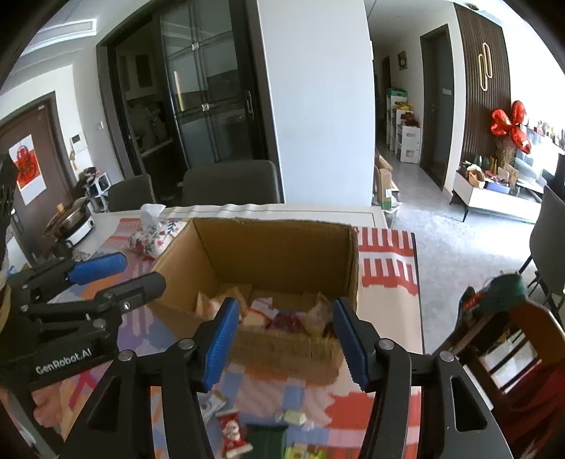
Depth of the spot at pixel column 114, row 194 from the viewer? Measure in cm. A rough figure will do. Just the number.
86
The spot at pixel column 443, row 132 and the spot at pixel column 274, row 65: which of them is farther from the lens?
spot at pixel column 443, row 132
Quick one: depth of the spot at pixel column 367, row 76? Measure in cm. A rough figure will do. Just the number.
87
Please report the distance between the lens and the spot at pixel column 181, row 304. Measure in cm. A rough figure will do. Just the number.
28
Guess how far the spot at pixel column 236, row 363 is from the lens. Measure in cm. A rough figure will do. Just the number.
27
